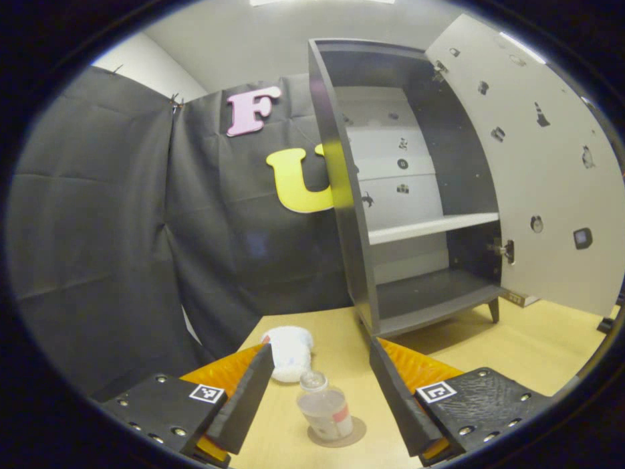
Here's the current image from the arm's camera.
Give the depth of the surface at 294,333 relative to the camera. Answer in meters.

0.552 m

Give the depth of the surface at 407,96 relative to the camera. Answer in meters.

0.729 m

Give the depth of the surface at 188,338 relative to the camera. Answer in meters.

0.818 m

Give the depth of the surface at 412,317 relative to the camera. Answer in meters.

0.474 m

